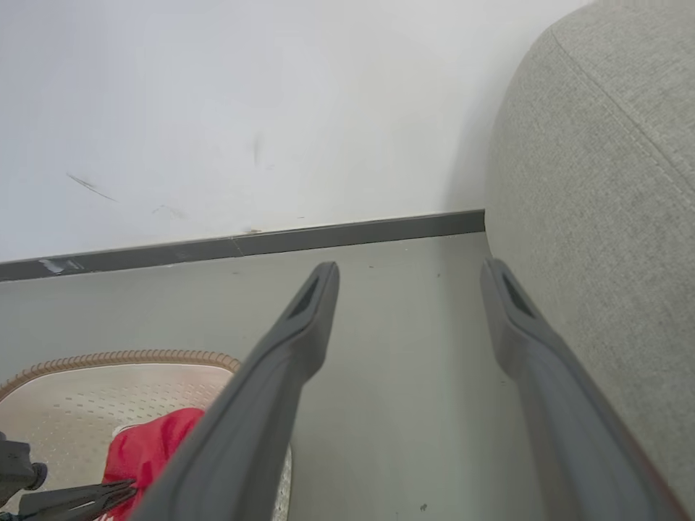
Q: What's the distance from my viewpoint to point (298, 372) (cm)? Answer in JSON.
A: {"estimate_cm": 8.0}
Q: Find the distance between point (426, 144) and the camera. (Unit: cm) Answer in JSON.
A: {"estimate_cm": 42.9}
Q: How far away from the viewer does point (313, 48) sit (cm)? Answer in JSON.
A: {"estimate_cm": 35.6}
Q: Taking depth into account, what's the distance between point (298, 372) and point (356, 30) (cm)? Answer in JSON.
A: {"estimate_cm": 35.8}
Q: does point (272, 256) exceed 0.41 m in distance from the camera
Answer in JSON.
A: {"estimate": true}
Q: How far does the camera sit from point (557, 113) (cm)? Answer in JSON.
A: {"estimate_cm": 20.4}
